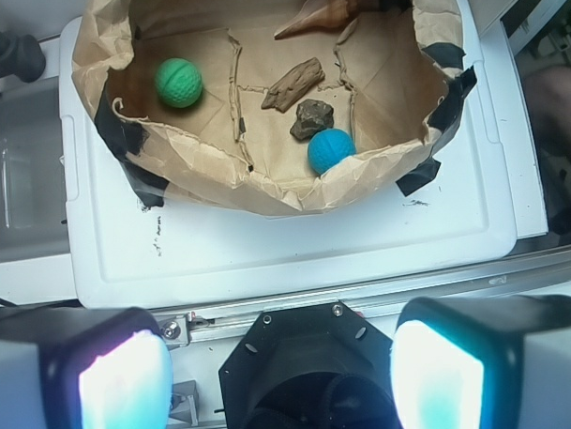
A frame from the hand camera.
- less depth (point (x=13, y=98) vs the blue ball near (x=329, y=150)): The blue ball near (x=329, y=150).
